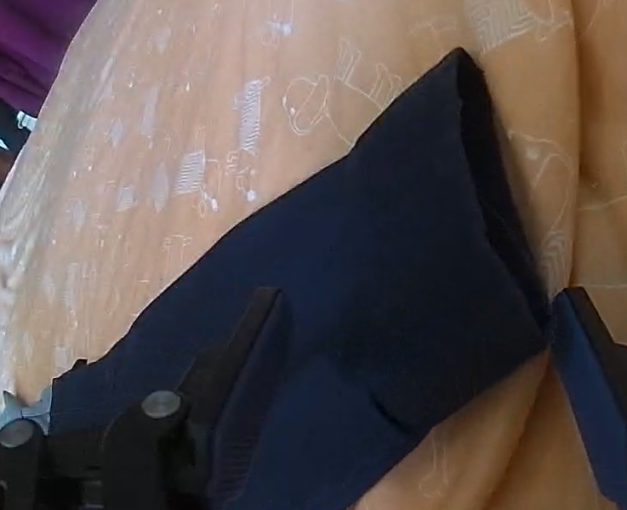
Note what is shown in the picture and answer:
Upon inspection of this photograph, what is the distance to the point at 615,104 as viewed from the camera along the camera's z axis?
0.117 m

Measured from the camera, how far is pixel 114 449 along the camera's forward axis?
0.257 feet

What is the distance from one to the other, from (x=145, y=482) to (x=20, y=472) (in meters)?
0.022

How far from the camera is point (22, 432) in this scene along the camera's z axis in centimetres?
7.9

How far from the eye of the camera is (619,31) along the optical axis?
114mm

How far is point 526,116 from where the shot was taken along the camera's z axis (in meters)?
0.128

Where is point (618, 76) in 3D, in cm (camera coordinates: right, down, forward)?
(7.9, -4.6, 11.6)

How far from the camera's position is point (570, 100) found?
121mm

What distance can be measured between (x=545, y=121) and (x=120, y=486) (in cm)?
12.5

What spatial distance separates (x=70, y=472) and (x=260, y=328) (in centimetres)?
5.0

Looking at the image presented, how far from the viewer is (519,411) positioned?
0.395 feet

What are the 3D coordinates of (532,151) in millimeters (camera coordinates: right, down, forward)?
(56, -26, 126)

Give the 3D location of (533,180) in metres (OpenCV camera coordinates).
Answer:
(0.056, -0.019, 0.126)

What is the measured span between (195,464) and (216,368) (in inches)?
0.87

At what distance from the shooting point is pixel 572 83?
121mm

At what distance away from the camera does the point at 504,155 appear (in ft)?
0.432
